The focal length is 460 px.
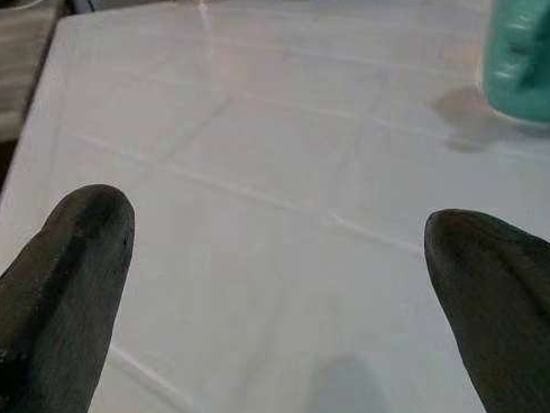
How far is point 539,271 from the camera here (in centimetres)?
7.3

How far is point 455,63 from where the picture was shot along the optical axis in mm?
380

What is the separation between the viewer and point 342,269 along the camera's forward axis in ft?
0.66

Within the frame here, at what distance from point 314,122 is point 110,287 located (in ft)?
0.79

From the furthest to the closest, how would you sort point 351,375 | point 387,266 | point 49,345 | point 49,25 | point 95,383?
point 49,25 → point 387,266 → point 351,375 → point 95,383 → point 49,345

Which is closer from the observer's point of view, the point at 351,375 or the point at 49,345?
the point at 49,345

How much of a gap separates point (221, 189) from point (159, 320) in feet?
0.30

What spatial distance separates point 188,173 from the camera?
0.27m

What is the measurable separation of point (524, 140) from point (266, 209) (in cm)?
16.4

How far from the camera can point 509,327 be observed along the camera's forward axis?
0.07 meters

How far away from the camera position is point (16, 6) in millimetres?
644

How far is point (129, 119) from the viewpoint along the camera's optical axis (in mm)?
332

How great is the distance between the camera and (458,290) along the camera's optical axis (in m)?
0.09

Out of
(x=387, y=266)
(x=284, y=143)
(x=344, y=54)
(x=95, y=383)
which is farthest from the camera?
(x=344, y=54)

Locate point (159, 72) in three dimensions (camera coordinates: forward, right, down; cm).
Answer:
(40.6, -10.5, -12.3)

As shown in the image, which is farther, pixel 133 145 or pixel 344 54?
pixel 344 54

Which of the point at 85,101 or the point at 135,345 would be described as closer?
the point at 135,345

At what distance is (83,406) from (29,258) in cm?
2.7

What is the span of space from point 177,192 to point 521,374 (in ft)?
0.68

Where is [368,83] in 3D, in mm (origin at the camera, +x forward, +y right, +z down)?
(358, 73, -97)

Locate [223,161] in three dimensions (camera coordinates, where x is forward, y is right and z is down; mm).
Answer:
(277, -31, -28)

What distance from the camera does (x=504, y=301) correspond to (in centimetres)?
7.5

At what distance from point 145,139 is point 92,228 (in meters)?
0.24
